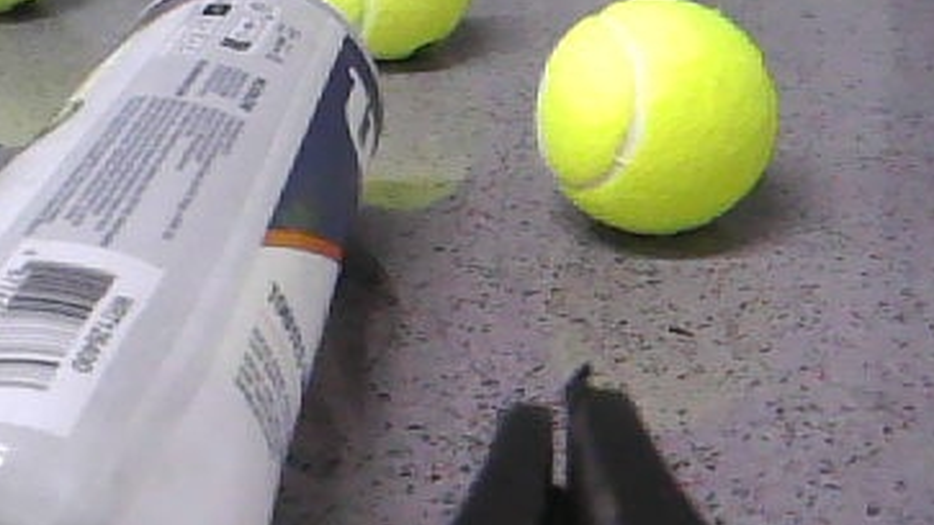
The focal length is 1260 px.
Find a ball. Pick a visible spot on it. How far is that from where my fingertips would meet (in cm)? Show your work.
Where the fingertips would meet: pixel (577, 493), depth ≈ 11.7 cm
Ball: pixel (657, 114), depth ≈ 32.8 cm
Ahead = object depth - fingertip depth = 32.8 - 11.7 = 21.1 cm
Right of the fingertips ≈ 2.6 cm
Down from the fingertips ≈ -4.0 cm
Total distance = sqrt(ahead^2 + right^2 + down^2) = sqrt(21.1^2 + 2.6^2 + (-4.0)^2) = 21.6 cm
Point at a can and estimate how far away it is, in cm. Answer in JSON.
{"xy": [93, 359], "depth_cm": 18.7}
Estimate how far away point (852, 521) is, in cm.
24.6
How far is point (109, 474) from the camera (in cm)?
17.5
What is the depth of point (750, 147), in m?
0.340
